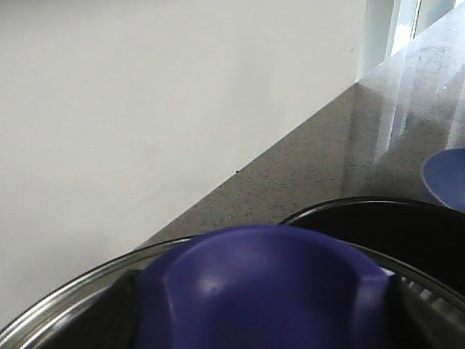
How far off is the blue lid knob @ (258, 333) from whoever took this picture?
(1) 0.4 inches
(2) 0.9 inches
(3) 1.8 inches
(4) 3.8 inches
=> (4)
